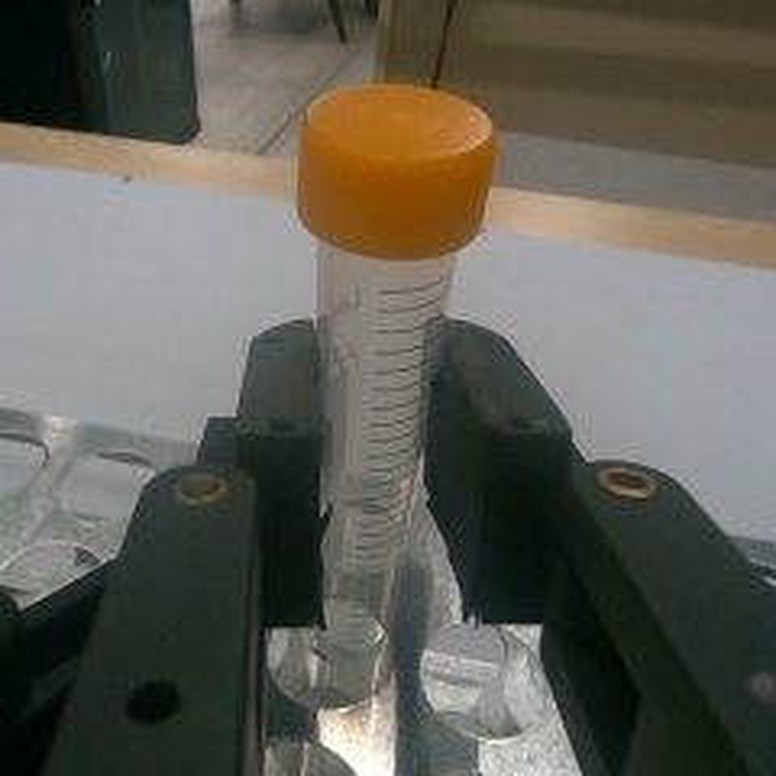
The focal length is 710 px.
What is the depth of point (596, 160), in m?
2.19
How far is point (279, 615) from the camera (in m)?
0.08
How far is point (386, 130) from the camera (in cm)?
6.2
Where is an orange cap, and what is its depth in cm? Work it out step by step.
Location: (396, 140)
Edges: (301, 156), (486, 187)
Apparent span = √((486 - 301)² + (187 - 156)²) = 188 px
Real span ≈ 1.7 cm
Depth = focal length · real span / apparent span = 710 · 1.7 / 188 = 6.4 cm
